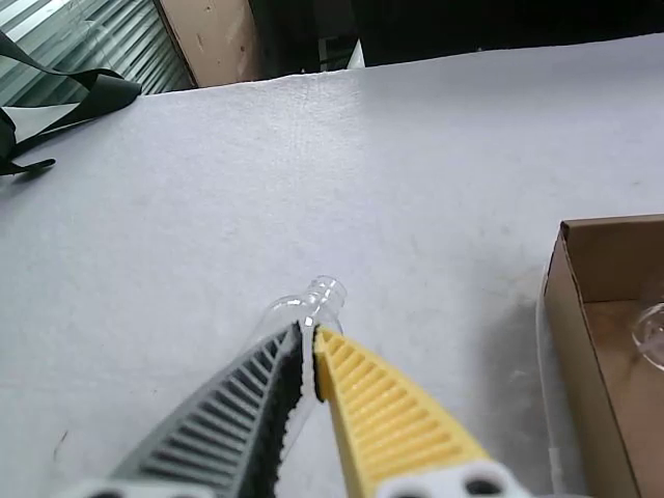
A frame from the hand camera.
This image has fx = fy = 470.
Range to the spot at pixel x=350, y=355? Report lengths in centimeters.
12.2 centimeters
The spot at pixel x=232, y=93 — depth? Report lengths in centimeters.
45.7 centimeters
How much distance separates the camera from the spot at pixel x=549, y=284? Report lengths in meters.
0.222 meters
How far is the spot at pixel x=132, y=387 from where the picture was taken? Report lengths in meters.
0.240 meters
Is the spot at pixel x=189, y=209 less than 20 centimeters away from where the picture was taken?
nope
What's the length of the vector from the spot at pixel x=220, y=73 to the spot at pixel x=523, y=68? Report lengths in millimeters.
932 millimeters
